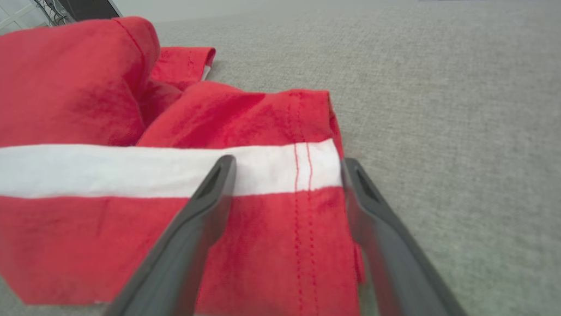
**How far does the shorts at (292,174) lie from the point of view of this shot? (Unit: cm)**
Approx. 10.3 cm.

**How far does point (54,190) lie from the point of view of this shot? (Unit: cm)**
Approx. 10.2 cm.

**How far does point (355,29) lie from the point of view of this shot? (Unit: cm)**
Approx. 20.2 cm.

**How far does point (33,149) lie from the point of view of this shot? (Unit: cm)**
Approx. 10.6 cm.

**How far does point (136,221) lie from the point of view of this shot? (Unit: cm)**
Approx. 10.0 cm.

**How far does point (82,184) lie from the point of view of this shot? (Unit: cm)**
Approx. 10.3 cm.

